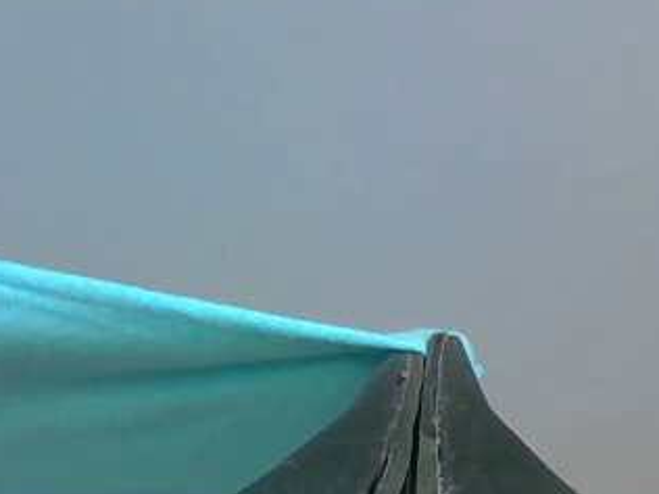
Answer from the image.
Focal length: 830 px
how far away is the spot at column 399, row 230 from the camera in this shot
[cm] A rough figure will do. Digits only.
48
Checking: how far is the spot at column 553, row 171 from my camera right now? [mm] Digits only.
429
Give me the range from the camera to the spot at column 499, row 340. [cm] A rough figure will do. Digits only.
51
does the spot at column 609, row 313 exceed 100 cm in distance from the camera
no
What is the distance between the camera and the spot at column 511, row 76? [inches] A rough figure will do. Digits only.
16
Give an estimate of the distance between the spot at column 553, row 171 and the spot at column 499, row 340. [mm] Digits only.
129
